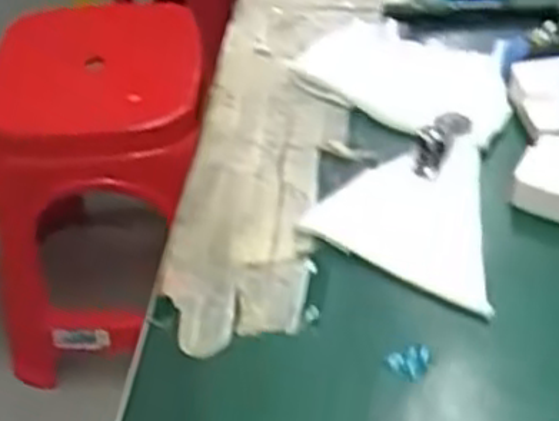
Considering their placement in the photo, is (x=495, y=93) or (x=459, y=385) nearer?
(x=459, y=385)

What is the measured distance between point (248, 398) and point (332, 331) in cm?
5.4

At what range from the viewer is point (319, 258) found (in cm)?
49.1

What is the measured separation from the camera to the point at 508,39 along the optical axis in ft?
1.960

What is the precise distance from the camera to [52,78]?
1153mm

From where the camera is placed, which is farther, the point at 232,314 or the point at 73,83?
the point at 73,83

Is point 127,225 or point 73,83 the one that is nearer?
point 73,83

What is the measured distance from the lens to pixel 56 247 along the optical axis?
1506mm

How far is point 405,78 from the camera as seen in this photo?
0.576 meters

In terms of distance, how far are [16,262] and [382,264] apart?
80.1 cm

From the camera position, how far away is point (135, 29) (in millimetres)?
1125

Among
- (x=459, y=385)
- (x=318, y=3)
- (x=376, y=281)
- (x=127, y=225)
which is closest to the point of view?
(x=459, y=385)

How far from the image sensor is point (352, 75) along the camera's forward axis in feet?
1.904

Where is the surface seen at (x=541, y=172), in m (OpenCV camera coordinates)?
(0.134, -0.020, 0.502)

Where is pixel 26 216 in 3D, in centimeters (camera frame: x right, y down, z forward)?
(-30.4, 0.8, 114.8)

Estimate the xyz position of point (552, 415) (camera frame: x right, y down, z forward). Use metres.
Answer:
(0.116, 0.087, 0.419)

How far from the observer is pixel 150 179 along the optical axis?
1.089 meters

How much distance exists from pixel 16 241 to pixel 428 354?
82.0cm

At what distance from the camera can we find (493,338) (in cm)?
45.6

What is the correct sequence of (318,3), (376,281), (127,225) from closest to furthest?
(376,281) < (318,3) < (127,225)

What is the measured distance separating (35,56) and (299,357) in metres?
0.829

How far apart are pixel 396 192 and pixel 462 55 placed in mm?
128

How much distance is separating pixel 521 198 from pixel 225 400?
0.189 m
